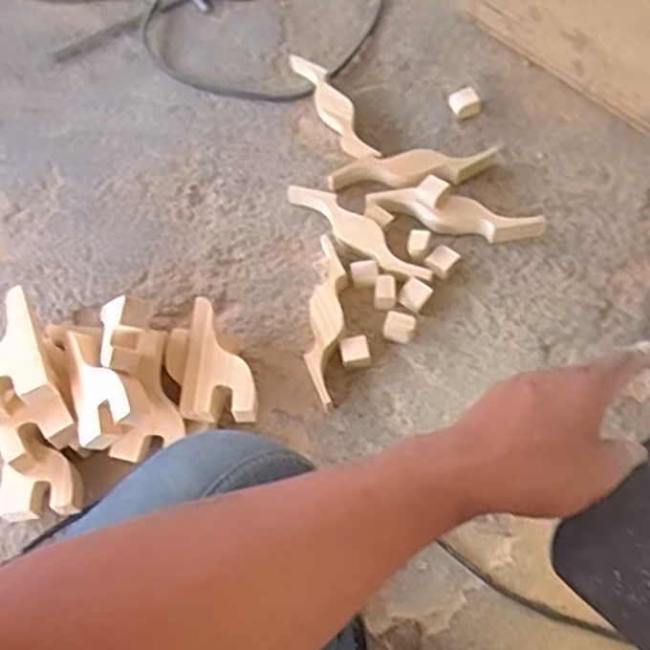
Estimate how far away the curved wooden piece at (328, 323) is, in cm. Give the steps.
Edges: (332, 243), (319, 398)
Actual size ≈ 15.5 cm
Size in the image = sqrt((332 - 319)^2 + (398 - 243)^2) = 156 px
Focal length ≈ 690 px
Distance from the camera = focal length * actual size / size in the image = 690 * 15.5 / 156 = 68.6 cm
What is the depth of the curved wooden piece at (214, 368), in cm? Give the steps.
Edges: (206, 298), (206, 424)
Actual size ≈ 11.8 cm
Size in the image = 424 - 298 = 126 px
Distance from the camera = focal length * actual size / size in the image = 690 * 11.8 / 126 = 64.6 cm
